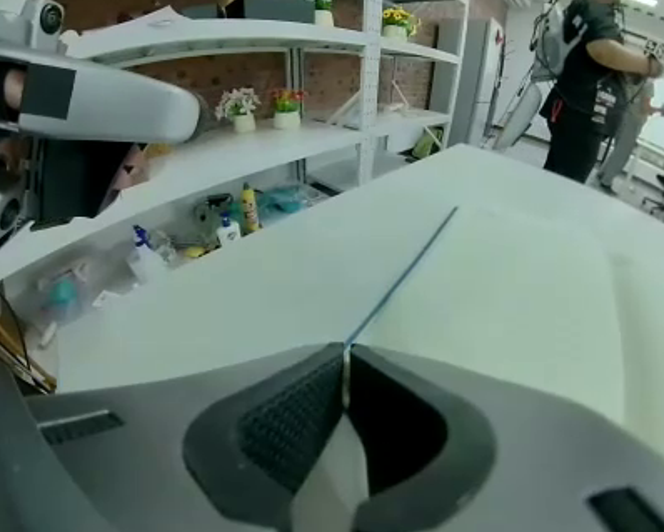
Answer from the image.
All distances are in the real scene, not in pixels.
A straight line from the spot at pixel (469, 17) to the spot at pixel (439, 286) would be 409.1 centimetres long.
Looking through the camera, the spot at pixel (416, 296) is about 15.7 centimetres away.
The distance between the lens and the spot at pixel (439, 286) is 16.2 centimetres.
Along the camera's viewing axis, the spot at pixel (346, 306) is 15.4 centimetres out.
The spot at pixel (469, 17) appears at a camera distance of 204.0 centimetres.
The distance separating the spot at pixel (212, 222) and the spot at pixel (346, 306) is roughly 124.8 centimetres.
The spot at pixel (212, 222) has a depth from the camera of 121.3 centimetres.
